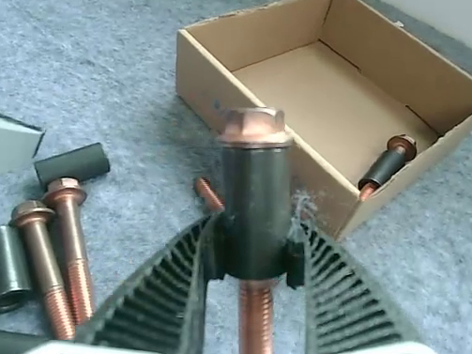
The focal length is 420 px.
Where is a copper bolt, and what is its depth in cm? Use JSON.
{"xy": [31, 215], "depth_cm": 19.8}
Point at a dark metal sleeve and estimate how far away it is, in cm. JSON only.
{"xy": [2, 257], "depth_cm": 18.2}
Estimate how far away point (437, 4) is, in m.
0.431
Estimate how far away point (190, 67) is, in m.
0.262
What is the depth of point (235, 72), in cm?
32.0
